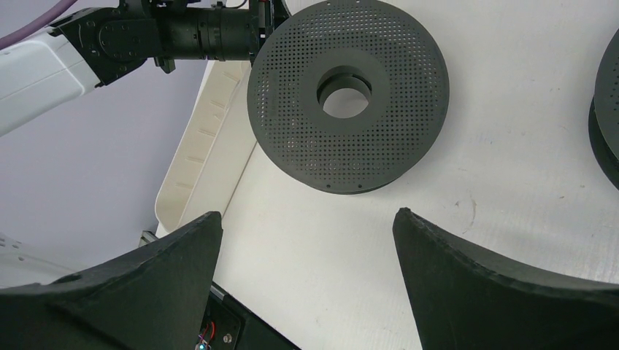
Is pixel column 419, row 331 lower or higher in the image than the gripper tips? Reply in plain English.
Pixel column 419, row 331 is lower in the image.
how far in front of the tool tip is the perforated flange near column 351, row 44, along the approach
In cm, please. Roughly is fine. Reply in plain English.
I'd say 19 centimeters.
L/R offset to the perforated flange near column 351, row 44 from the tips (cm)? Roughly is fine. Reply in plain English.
4 centimeters to the right to line up with the perforated flange near column 351, row 44.
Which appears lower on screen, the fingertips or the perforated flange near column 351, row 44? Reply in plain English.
In the image, the fingertips appear lower than the perforated flange near column 351, row 44.
